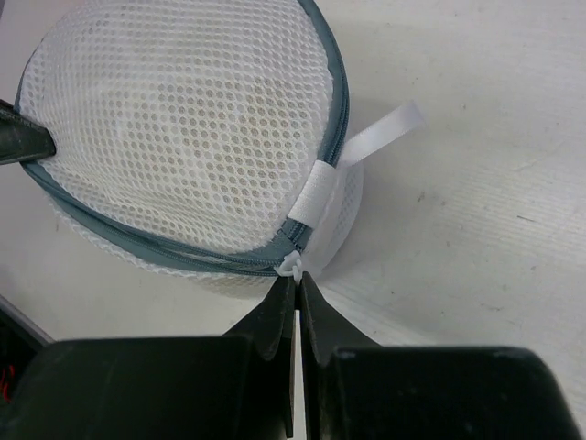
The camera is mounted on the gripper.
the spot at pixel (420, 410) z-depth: 30 mm
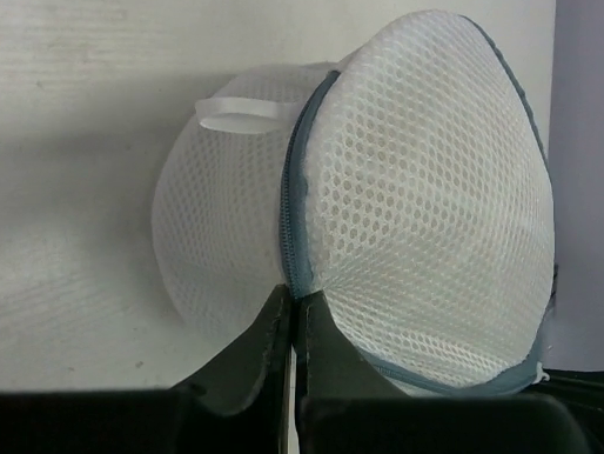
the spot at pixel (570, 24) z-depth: 606 mm
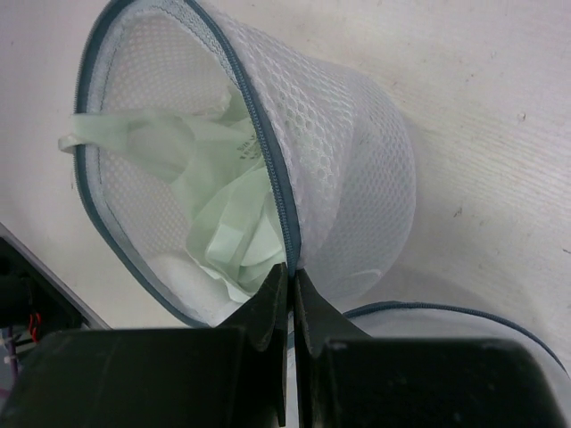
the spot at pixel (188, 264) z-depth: 206 mm
